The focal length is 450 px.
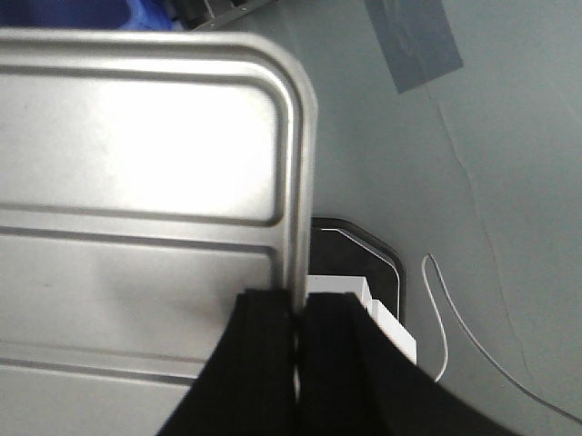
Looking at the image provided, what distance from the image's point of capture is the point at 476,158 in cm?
89.2

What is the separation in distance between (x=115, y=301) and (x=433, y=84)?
869 mm

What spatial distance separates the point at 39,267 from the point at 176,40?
0.281 ft

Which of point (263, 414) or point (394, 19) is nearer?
point (263, 414)

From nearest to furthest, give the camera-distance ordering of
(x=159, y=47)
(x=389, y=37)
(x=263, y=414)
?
(x=263, y=414)
(x=159, y=47)
(x=389, y=37)

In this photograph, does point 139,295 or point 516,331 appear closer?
point 139,295

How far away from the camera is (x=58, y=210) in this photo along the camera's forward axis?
0.14 meters

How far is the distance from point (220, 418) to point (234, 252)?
0.209 feet

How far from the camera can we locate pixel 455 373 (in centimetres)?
117.0

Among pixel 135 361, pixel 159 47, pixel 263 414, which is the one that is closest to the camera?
pixel 263 414

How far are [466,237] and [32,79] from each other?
0.91 meters

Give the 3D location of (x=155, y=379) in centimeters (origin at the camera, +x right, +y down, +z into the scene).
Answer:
(-4.3, 5.6, 14.4)

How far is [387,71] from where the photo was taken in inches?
35.81

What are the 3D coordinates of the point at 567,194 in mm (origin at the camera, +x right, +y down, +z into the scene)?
(562, -19, 920)

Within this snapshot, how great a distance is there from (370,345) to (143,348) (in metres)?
0.09

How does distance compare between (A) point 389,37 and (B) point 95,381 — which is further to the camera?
(A) point 389,37

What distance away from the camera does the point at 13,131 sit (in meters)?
0.13

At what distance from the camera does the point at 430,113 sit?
2.946 ft

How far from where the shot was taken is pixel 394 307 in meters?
1.02

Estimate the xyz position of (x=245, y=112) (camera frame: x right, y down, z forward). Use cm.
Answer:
(-1.3, -2.5, 12.2)

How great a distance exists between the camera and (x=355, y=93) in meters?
0.93

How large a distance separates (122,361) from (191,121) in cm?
8.2

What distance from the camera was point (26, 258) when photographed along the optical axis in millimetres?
143
